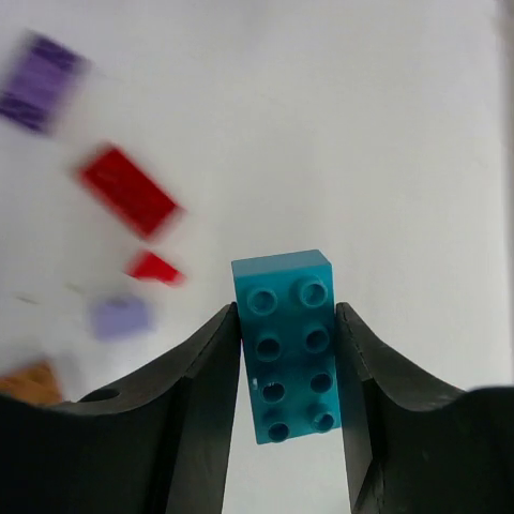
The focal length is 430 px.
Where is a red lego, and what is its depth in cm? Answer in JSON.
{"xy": [120, 184], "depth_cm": 27.2}
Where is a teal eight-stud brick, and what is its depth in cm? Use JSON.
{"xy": [284, 291], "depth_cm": 12.8}
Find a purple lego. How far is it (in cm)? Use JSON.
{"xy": [29, 99], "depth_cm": 25.3}
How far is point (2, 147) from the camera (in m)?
0.26
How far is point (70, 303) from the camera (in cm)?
26.6
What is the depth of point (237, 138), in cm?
34.5
